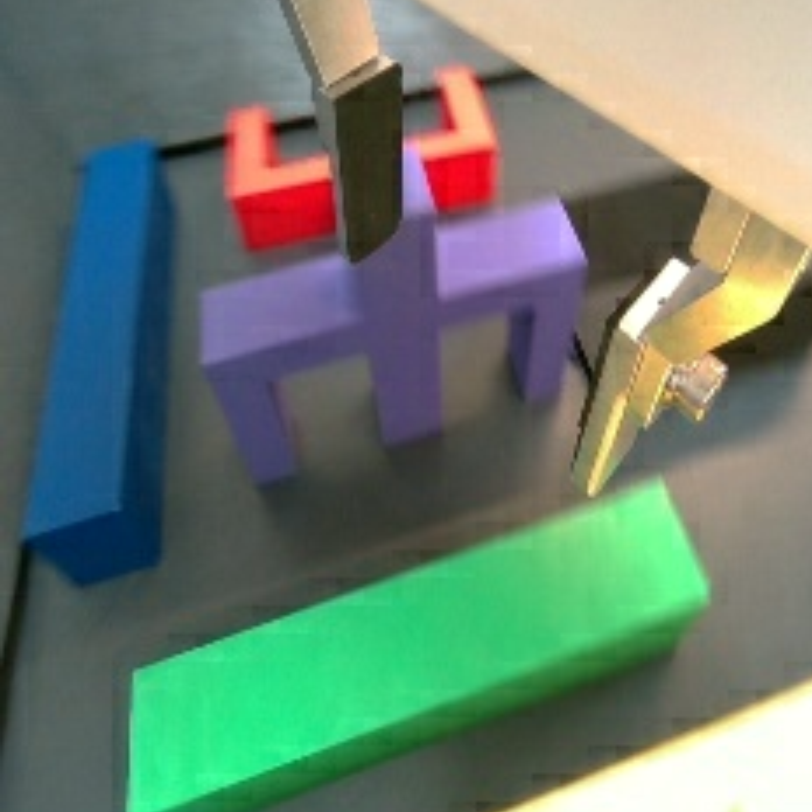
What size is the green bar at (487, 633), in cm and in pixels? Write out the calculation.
True size ≈ 19.7 cm
Edges: (131, 764), (693, 558)
Apparent size = √((693 - 131)² + (764 - 558)²) = 599 px
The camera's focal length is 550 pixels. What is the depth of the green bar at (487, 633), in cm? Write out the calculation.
Depth = focal length × true size / apparent size = 550 × 19.7 / 599 = 18.1 cm
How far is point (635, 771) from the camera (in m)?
0.152
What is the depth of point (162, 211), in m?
0.323
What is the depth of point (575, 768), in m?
0.202
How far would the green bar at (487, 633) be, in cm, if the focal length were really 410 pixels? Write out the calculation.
Depth = focal length × true size / apparent size = 410 × 19.7 / 599 = 13.5 cm
